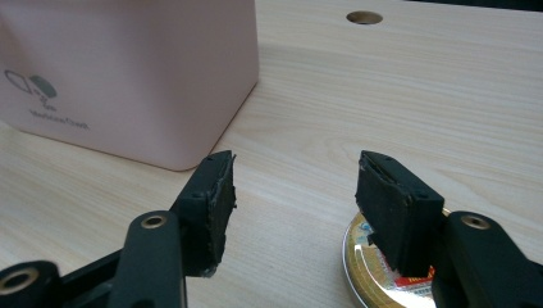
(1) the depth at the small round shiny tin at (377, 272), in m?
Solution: 0.130 m
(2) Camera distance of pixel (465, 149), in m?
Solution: 0.211 m
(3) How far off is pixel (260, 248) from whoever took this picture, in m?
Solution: 0.166 m
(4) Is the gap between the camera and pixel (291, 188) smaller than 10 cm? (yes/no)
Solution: no
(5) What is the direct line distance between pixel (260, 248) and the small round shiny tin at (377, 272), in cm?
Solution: 6.7 cm
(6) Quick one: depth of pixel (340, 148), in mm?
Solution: 218 mm
